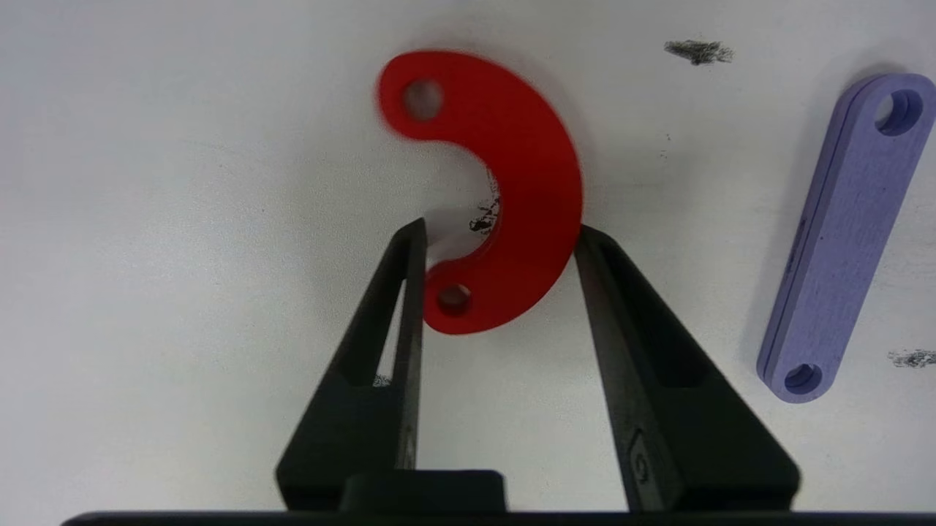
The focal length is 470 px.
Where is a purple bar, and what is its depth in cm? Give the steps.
Position in the image: (841, 234)
Edge pixels: (775, 394), (901, 73)
Size in the image = √((901 - 775)² + (394 - 73)²) = 345 px
Real size ≈ 8.6 cm
Depth = focal length · real size / size in the image = 470 · 8.6 / 345 = 11.7 cm
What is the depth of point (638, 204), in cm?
12.3
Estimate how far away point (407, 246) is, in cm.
11.1
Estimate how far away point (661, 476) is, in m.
0.070
